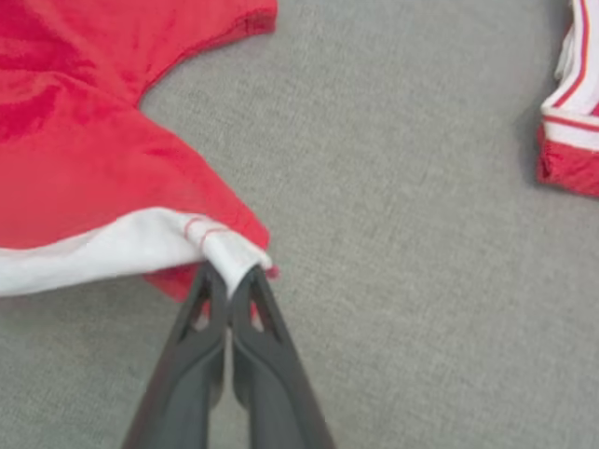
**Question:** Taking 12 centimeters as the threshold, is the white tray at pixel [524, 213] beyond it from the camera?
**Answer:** Not in this picture.

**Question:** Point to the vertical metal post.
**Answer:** Not in frame.

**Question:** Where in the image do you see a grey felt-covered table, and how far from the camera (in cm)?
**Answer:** [385, 362], 23.1 centimeters

